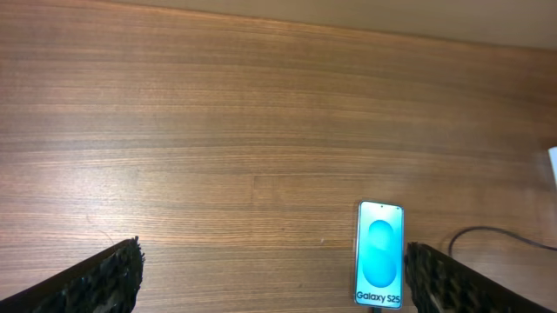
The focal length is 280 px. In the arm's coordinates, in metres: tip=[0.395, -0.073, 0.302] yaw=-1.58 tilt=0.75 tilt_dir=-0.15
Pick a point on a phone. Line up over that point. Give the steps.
Phone: at (379, 236)
Where the gripper would land: (248, 244)
Gap right in the image: about 0.195 m
Gap up in the image: about 0.013 m
Image right, in the arm's axes = (cos(yaw), sin(yaw)) = (cos(-1.58), sin(-1.58)) = (-0.009, -1.000)
Image up, in the arm's axes = (-sin(yaw), cos(yaw)) = (1.000, -0.009)
Move = gap right * image right + gap up * image up = 0.195 * (-0.009, -1.000) + 0.013 * (1.000, -0.009) = (0.011, -0.195) m
Goal = tip + move = (0.395, -0.073) + (0.011, -0.195) = (0.406, -0.268) m
Distance to move = sqrt(0.011^2 + (-0.195)^2) = 0.195 m
Lined up to begin with (within 0.02 m)? 0.195 >= 0.02, so no
